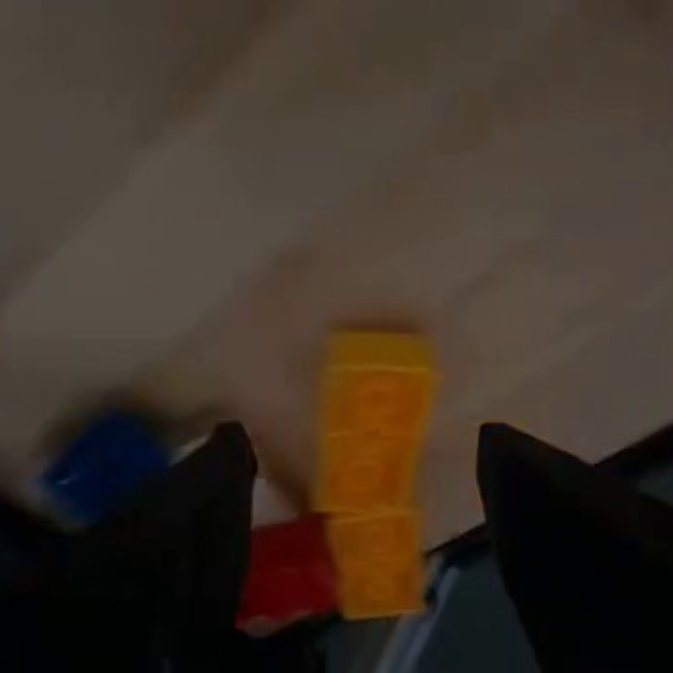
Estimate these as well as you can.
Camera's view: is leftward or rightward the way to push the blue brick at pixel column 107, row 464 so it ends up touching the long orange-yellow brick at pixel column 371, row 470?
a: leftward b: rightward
b
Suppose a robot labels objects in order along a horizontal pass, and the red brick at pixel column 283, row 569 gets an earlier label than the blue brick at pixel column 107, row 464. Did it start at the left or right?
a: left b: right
b
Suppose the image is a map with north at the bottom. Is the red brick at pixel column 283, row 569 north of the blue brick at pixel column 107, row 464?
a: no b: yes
b
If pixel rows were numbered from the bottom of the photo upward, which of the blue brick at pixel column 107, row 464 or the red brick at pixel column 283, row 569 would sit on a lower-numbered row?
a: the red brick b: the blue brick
a
